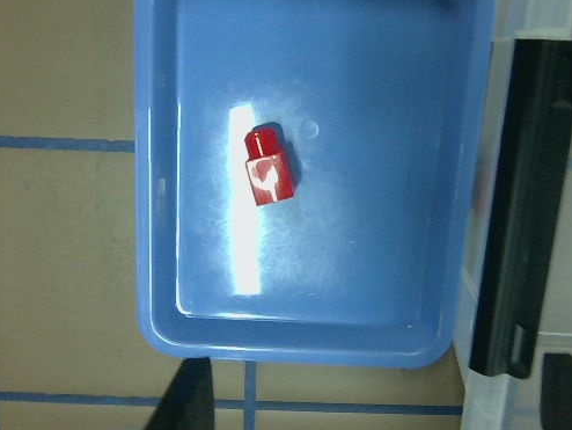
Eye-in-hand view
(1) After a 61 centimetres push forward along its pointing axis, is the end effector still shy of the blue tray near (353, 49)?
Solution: no
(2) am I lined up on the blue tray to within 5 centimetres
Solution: no
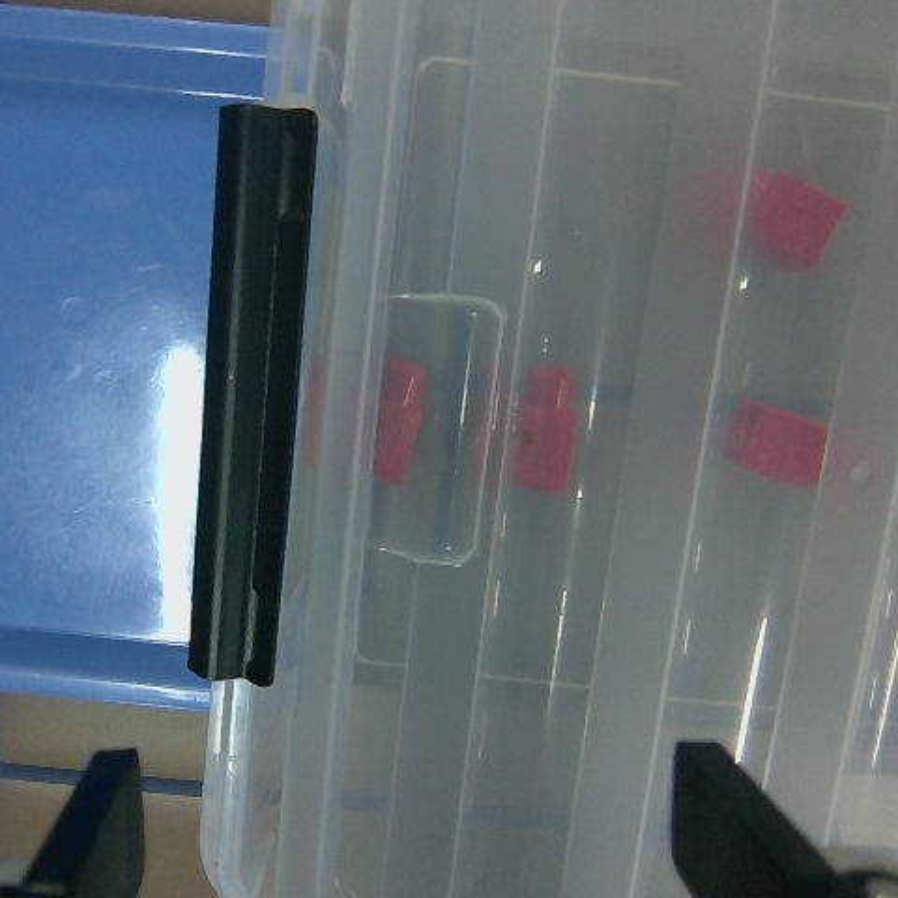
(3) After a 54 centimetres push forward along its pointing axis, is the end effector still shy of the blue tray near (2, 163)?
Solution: no
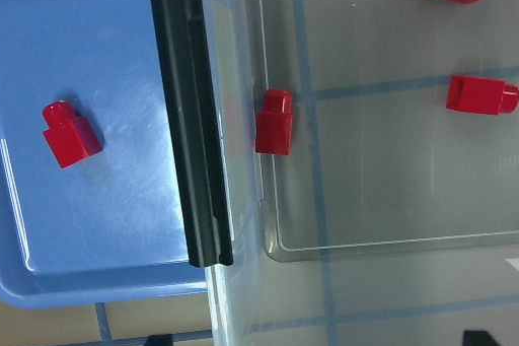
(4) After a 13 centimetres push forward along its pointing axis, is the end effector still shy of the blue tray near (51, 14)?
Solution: yes
